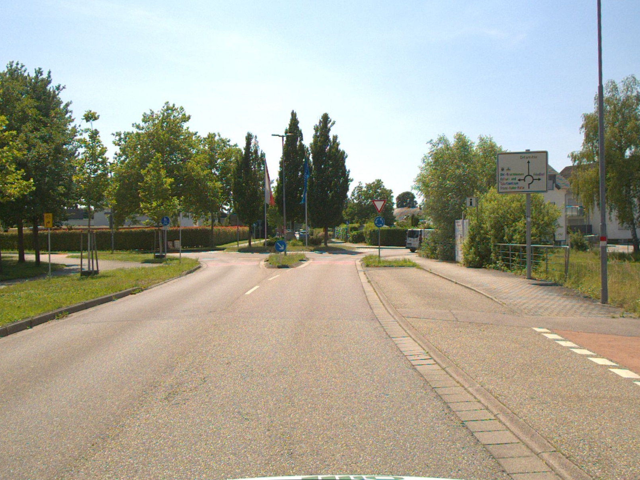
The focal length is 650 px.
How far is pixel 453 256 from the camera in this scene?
121 ft

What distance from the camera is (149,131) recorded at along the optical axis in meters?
67.5

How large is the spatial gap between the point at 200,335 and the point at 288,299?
19.7 feet

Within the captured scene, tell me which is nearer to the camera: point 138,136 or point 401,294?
point 401,294

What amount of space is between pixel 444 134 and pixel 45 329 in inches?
1113

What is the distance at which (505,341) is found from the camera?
978cm

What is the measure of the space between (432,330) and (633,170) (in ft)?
153

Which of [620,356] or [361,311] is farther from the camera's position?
[361,311]

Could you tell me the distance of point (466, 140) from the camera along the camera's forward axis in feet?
116

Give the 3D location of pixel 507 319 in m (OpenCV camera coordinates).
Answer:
(3.59, 1.44, 12.40)

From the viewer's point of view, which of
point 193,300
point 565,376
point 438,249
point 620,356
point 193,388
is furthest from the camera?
point 438,249

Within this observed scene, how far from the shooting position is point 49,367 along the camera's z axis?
25.9 ft

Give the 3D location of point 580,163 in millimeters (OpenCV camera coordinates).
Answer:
(21962, -6152, 54539)

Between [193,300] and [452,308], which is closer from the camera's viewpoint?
[452,308]

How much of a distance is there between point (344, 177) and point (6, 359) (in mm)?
49897

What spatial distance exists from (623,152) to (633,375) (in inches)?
1996

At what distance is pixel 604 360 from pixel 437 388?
9.78 feet

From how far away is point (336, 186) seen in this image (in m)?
57.1

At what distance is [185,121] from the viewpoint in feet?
227

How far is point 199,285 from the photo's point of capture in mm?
21866

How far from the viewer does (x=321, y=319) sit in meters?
11.9

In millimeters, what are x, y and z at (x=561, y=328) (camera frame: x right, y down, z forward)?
(4259, 1483, 11391)

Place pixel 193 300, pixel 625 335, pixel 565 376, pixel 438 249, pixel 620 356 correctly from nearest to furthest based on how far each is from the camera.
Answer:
pixel 565 376, pixel 620 356, pixel 625 335, pixel 193 300, pixel 438 249
